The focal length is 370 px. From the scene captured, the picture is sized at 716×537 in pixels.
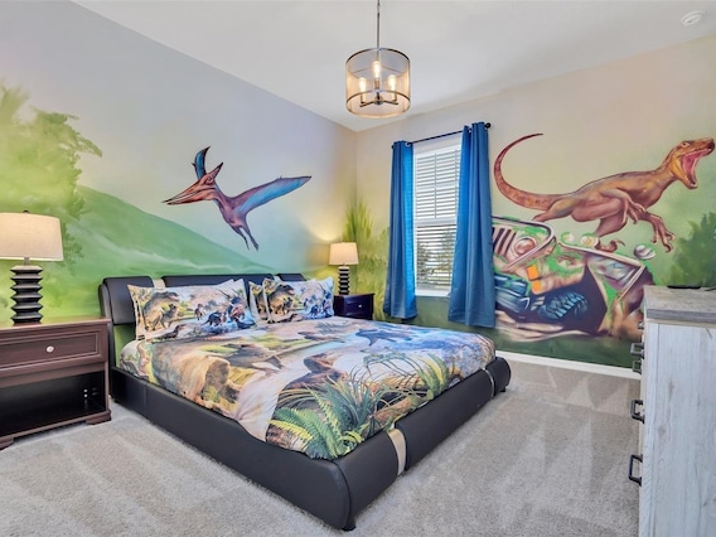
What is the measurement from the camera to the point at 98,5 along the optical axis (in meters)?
2.73

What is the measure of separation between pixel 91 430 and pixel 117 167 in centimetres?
196

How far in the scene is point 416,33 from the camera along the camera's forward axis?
9.66 ft

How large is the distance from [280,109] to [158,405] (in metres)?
3.30

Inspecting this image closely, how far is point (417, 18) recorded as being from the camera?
2.76m

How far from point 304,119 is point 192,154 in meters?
1.56

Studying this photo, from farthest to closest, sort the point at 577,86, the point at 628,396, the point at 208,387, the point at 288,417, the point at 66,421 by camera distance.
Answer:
1. the point at 577,86
2. the point at 628,396
3. the point at 66,421
4. the point at 208,387
5. the point at 288,417

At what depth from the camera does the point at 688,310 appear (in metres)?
1.05

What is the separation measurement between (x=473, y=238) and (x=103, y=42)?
3718mm

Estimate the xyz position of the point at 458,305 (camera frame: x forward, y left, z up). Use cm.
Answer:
(420, -116, -43)

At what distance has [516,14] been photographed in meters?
2.70

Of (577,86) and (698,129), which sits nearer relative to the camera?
(698,129)

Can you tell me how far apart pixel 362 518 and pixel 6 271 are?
9.02 feet

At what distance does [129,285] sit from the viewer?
2841mm

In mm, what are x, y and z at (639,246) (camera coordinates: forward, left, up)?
(3214, -2523, 197)

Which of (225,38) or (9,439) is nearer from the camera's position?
(9,439)

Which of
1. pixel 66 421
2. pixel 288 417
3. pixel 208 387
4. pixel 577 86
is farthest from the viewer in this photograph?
pixel 577 86

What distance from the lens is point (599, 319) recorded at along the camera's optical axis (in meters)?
3.40

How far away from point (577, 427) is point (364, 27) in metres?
3.23

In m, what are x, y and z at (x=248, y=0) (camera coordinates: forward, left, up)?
(2.61, 0.77, 1.91)

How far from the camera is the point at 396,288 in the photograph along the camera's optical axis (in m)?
4.64

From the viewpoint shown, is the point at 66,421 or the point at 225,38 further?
the point at 225,38

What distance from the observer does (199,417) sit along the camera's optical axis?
1937 millimetres
